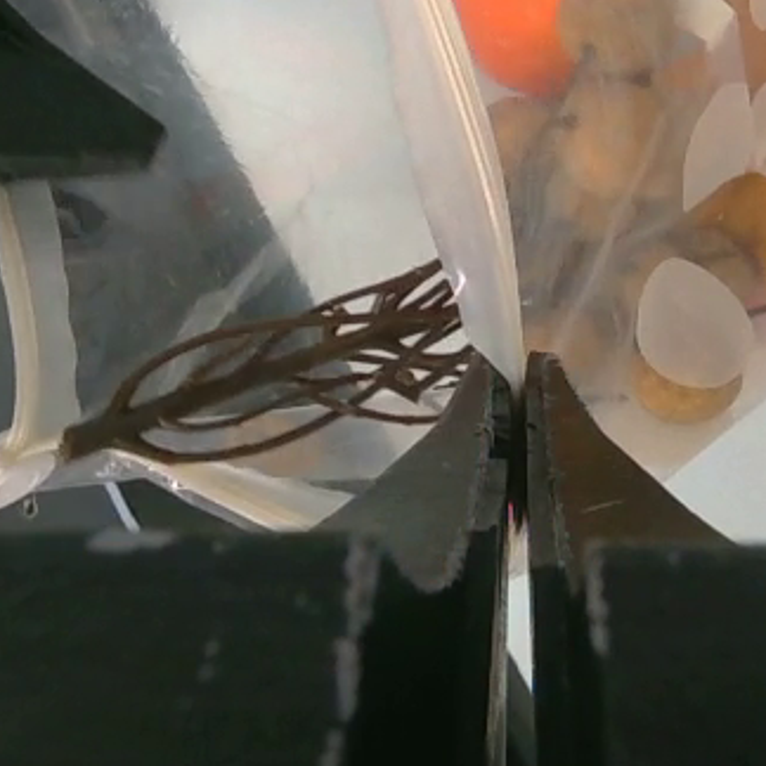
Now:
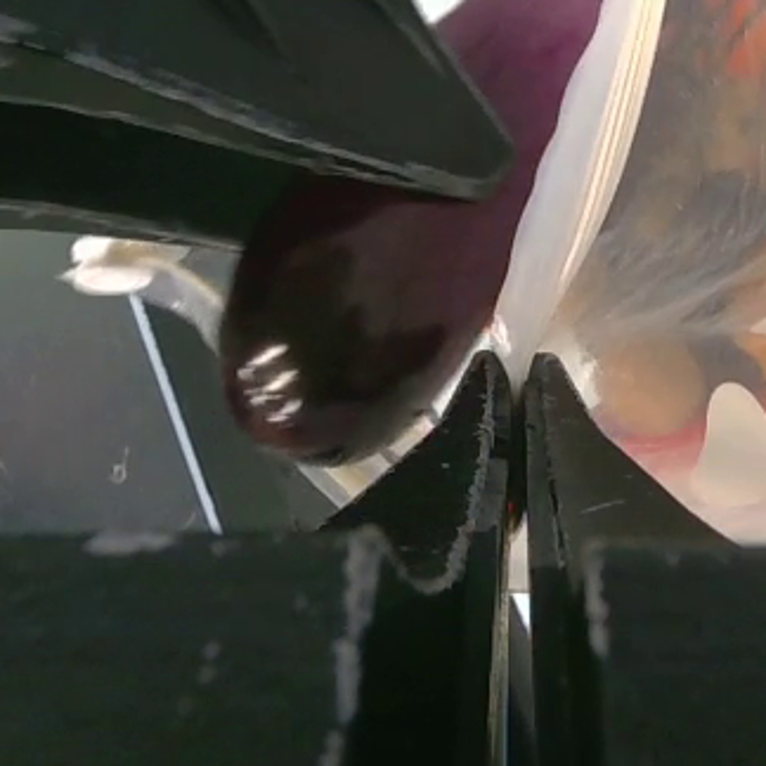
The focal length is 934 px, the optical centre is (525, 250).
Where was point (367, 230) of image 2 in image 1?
moved
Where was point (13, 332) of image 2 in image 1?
out of view
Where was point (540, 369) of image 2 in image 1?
on the gripper
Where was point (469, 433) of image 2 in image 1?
on the gripper
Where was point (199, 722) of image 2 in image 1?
on the gripper
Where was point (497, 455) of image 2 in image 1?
on the gripper
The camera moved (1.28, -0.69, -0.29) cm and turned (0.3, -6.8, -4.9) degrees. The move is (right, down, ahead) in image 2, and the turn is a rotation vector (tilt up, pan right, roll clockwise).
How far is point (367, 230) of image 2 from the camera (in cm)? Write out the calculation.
Same point in image 1: it moved, so can't triangulate
Depth ≈ 15.8 cm
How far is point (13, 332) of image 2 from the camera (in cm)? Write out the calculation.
Same point in image 1: out of view, so can't triangulate
Depth ≈ 60.0 cm
